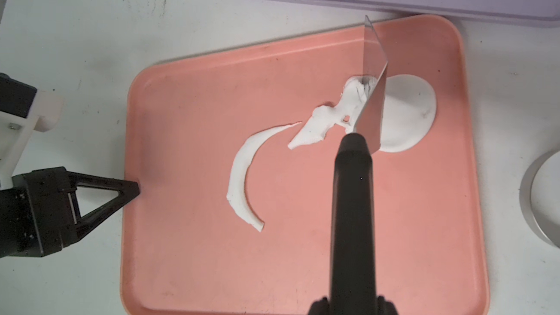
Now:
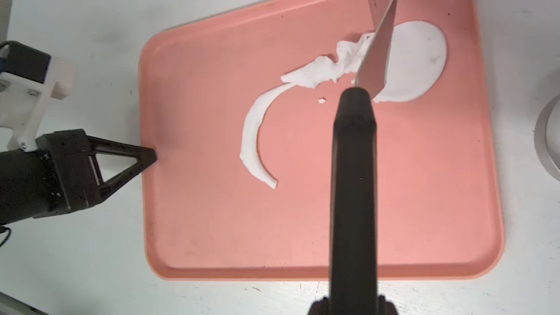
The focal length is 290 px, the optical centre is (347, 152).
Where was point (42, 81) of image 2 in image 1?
[25, 115]
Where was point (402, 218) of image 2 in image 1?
[389, 270]
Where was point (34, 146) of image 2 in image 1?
[10, 184]
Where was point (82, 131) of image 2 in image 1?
[62, 168]
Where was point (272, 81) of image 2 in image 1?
[264, 123]
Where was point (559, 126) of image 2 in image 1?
[543, 185]
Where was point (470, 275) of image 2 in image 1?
out of view
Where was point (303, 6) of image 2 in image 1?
[299, 51]
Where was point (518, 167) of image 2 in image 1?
[504, 225]
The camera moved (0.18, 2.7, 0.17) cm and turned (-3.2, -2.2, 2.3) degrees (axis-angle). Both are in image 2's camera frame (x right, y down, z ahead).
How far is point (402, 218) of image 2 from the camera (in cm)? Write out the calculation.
Match in image 1: (389, 270)
Lens distortion: small, but non-square pixels can throw off triangulation
Estimated depth ≈ 27.1 cm
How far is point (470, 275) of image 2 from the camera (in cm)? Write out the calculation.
Match in image 1: out of view, so can't triangulate
Estimated depth ≈ 24.7 cm
